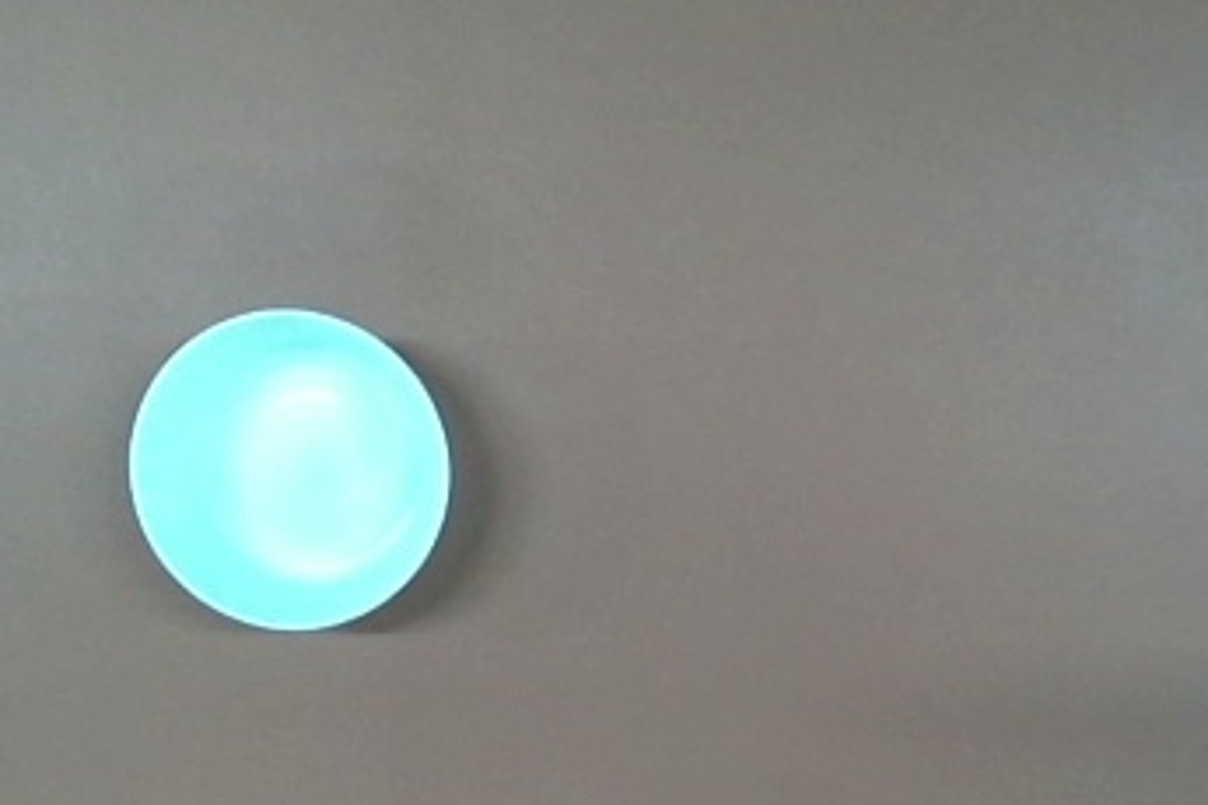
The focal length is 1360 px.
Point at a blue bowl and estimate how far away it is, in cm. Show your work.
Position in the image: (292, 463)
Endpoints: (143, 397), (434, 542)
Size in pixels = √((434 - 143)² + (542 - 397)²) = 325 px
True size ≈ 12.5 cm
Depth = focal length × true size / size in pixels = 1360 × 12.5 / 325 = 52.3 cm
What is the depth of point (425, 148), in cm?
53.3
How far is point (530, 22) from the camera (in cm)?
52.6
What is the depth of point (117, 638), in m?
0.562
